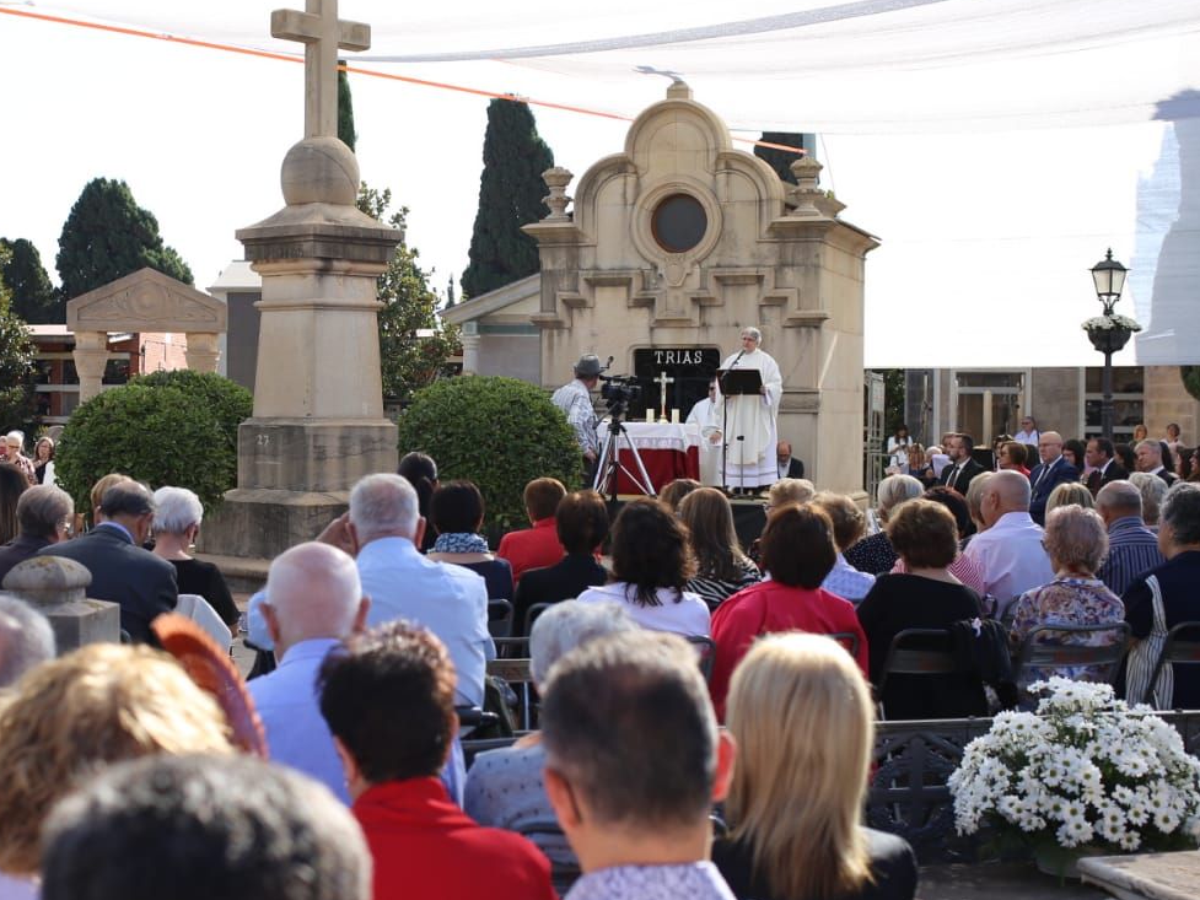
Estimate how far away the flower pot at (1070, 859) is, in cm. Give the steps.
Endpoints: (1037, 843), (1112, 852)
True size ≈ 19.2 cm
Size in pixels = √((1112 − 1037)² + (852 − 843)²) = 76 px
Focal length ≈ 1690 px
Distance from the camera = focal length × true size / size in pixels = 1690 × 19.2 / 76 = 426.9 cm
